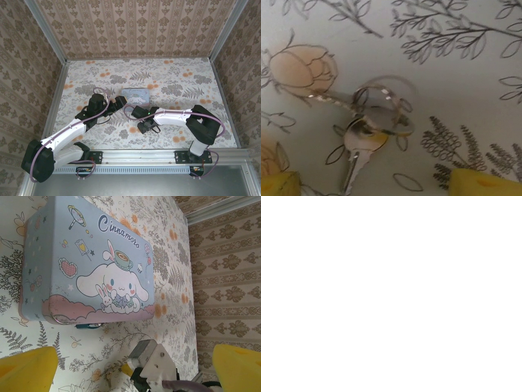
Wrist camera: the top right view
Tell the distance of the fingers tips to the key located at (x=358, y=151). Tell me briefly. 0.5 inches in a straight line.
